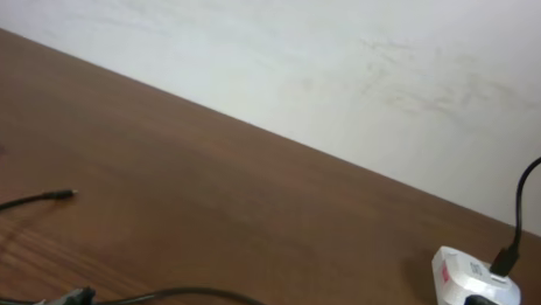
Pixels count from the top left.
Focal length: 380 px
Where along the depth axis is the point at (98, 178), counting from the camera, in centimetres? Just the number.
40.3
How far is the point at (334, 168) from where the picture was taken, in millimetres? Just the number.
591
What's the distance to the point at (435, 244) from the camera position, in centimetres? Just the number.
47.7
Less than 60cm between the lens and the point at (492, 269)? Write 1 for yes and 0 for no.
1
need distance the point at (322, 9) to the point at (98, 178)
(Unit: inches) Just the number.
14.8
